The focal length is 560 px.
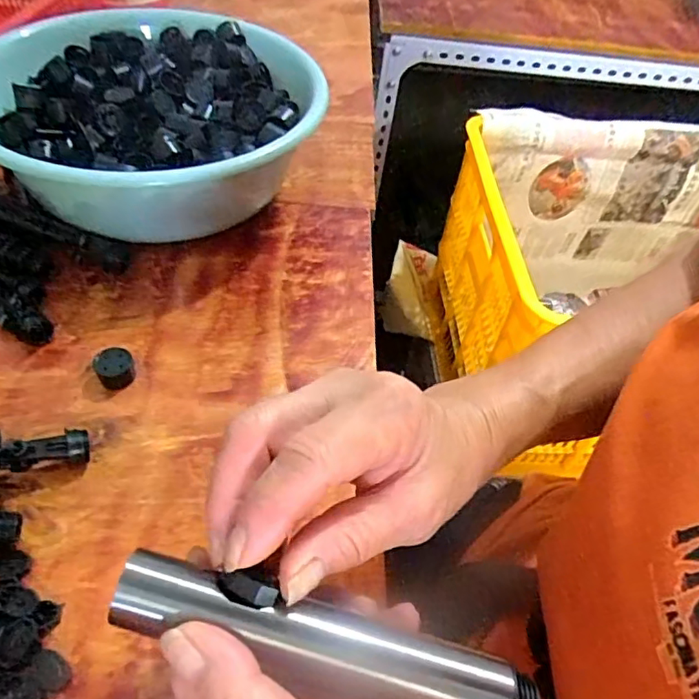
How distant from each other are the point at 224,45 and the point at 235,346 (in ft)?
1.072

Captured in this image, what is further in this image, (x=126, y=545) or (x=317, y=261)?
(x=317, y=261)

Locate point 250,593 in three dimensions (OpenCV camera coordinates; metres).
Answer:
(-0.034, 0.083, 0.185)

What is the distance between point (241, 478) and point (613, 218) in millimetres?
901

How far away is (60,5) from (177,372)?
694mm

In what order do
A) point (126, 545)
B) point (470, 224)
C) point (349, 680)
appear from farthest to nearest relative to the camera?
point (470, 224) > point (126, 545) > point (349, 680)

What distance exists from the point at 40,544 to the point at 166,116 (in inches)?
14.65

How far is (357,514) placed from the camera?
0.203 m

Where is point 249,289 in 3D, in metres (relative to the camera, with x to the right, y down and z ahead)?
(-0.083, -0.049, 0.460)

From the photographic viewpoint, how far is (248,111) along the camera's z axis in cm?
48.0

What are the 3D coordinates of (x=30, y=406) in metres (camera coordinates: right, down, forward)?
(-0.215, 0.039, 0.366)

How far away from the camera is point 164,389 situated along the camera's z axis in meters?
0.387

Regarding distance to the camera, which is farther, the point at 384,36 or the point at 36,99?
the point at 384,36

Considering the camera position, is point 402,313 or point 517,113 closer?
point 517,113

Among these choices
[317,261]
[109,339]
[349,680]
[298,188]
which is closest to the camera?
[349,680]

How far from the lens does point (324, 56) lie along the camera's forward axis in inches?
30.93

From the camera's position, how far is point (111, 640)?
0.278 metres

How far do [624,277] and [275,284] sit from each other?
0.768 meters

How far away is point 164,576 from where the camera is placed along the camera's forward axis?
19.0cm

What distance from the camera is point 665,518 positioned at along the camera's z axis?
184 mm

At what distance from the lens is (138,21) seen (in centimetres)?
57.8

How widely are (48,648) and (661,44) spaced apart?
111.2 centimetres

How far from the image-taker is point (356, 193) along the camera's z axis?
0.567m
